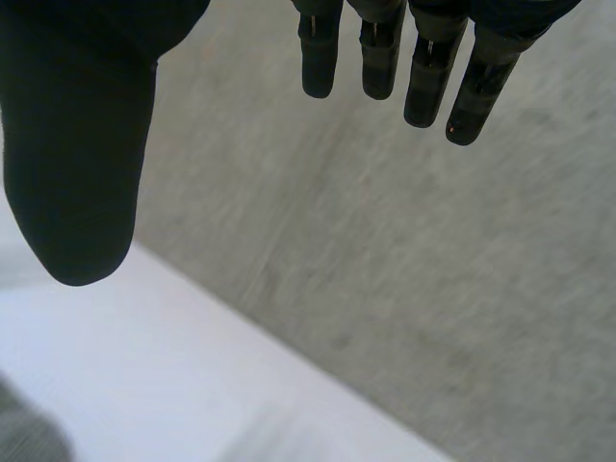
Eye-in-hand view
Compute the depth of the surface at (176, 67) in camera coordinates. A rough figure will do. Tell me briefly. Its depth is about 0.81 m.
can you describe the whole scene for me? a black robot hand reaches in from the top, with four slim fingertips on the right and a thicker dark part on the left. behind it is a blurry, mottled grey surface, with a bright white area running along the lower left. a bit of something darker grey shows at the left edge near the bottom.
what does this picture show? it shows the black fingers of a robot hand hanging over an out-of-focus grey surface with a white area at the lower left.
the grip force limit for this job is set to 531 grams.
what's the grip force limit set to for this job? it's set to 531 grams.
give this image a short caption black robot fingers over a blurry grey surface
